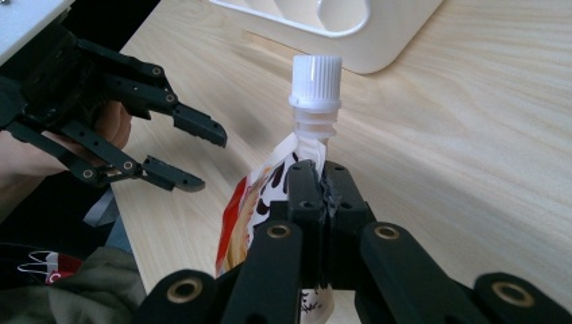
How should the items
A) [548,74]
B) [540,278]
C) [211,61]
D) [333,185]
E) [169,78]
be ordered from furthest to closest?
[169,78]
[211,61]
[548,74]
[540,278]
[333,185]

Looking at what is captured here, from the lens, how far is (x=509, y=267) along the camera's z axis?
0.427ft

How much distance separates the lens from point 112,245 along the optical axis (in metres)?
0.454

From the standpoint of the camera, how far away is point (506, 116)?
0.156 m

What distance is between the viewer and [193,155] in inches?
11.42

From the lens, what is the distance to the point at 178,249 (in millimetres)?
246

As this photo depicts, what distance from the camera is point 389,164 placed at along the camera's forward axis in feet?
0.591

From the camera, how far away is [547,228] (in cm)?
12.9

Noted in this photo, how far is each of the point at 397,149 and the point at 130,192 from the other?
0.286 m

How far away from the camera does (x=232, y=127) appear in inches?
10.88

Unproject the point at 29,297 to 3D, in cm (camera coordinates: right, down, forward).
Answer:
(-31.7, 16.8, 36.0)

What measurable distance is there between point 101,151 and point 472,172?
0.215m

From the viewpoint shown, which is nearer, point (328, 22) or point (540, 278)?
point (540, 278)

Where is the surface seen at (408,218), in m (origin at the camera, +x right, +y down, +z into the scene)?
(0.068, 0.031, 0.162)

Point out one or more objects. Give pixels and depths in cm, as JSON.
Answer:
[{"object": "white screw cap", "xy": [317, 81], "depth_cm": 10.4}]

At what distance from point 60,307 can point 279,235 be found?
418 millimetres

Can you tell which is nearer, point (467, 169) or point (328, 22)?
point (467, 169)

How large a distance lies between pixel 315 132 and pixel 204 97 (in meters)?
0.239
